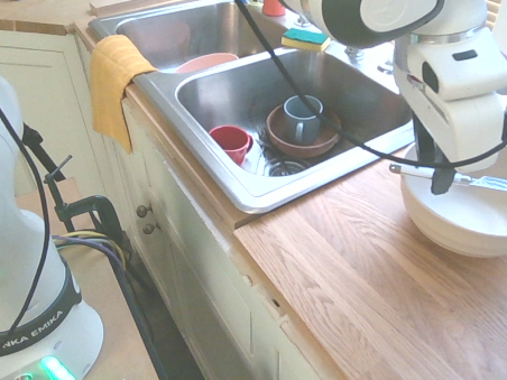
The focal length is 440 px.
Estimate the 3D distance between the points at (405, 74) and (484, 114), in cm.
14.9
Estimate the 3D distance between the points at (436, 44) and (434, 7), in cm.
5.4
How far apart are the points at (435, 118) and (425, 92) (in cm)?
3.4
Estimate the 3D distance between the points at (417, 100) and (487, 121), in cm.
11.4
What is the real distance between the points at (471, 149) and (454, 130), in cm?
2.6
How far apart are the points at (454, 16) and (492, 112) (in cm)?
9.3
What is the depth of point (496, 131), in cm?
39.9
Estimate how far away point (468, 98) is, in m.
0.396
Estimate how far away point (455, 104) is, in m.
0.395
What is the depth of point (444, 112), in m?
0.437
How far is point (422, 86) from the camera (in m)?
0.485
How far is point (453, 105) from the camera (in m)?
0.395
